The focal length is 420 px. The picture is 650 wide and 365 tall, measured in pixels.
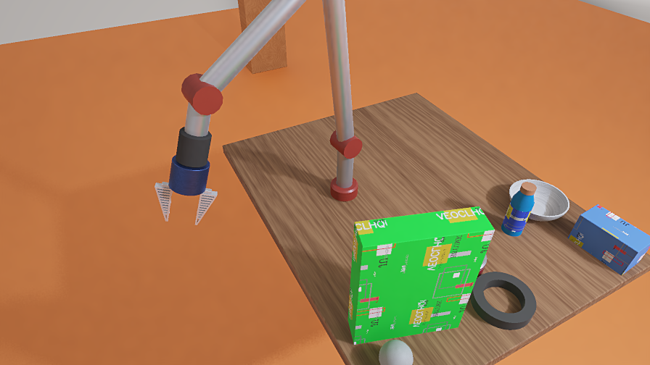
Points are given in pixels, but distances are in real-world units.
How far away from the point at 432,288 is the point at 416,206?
37.0 cm

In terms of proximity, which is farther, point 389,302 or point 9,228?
point 9,228

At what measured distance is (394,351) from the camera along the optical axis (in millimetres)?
688

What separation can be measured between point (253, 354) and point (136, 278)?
0.690 metres

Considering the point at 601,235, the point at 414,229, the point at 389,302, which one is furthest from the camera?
the point at 601,235

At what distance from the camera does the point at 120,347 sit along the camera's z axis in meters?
1.676

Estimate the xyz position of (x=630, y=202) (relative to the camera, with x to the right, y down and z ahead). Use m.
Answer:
(1.688, 0.110, 2.333)

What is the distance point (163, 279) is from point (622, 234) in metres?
1.750

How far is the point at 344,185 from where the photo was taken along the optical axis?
1027 mm

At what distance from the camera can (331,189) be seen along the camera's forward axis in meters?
1.048

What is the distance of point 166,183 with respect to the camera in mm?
785

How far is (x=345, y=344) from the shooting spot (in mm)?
757

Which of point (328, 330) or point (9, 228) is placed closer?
point (328, 330)

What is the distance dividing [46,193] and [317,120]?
74.42 inches

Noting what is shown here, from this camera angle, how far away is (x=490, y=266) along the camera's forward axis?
89.3 cm

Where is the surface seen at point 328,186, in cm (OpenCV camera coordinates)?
(0.8, 1.0, 109.1)

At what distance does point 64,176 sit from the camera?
249.8cm
